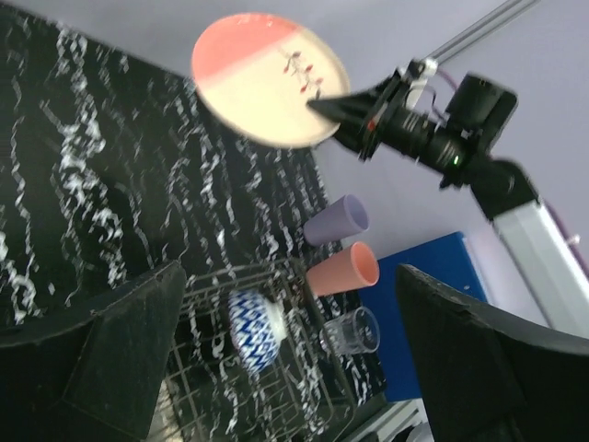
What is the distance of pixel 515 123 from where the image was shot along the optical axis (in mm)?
767

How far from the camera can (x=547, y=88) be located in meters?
0.736

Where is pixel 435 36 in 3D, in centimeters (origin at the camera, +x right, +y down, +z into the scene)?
(31.9, -42.9, 81.1)

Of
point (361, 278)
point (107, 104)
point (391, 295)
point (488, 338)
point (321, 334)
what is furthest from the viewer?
point (391, 295)

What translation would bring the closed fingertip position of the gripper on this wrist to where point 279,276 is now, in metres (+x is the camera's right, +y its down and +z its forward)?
(-0.030, 0.080, 0.536)

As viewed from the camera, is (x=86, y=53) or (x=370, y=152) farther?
(x=86, y=53)

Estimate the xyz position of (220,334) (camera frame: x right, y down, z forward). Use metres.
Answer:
(-0.113, 0.166, 0.539)

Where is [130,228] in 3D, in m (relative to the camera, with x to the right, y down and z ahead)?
(-0.230, 0.006, 0.497)

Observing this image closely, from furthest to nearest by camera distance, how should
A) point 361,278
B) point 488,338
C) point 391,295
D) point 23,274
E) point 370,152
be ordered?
point 391,295
point 361,278
point 370,152
point 23,274
point 488,338

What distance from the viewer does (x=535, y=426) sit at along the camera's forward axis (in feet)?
0.222

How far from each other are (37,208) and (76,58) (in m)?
0.264

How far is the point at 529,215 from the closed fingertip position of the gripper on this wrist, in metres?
0.361

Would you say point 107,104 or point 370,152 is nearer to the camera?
point 370,152

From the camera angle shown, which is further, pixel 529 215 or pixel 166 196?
pixel 166 196

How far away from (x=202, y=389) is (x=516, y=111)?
2.671 ft

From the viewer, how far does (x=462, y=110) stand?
16.43 inches

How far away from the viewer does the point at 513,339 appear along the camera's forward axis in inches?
2.91

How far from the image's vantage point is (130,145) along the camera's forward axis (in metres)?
0.548

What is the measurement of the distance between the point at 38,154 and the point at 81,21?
24.9 cm

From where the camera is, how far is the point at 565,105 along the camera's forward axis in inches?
28.20

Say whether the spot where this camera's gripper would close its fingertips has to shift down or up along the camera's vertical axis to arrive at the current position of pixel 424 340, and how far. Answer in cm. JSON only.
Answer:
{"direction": "down", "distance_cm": 1.9}

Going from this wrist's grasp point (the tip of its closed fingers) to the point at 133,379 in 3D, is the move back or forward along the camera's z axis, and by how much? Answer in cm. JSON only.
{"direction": "back", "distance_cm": 4.9}

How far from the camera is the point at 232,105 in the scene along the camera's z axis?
0.425 meters

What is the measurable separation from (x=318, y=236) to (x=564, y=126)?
54.4cm

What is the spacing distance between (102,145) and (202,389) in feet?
1.217

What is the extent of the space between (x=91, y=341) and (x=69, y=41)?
62.8 centimetres

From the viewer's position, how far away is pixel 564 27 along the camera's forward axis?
0.726 meters
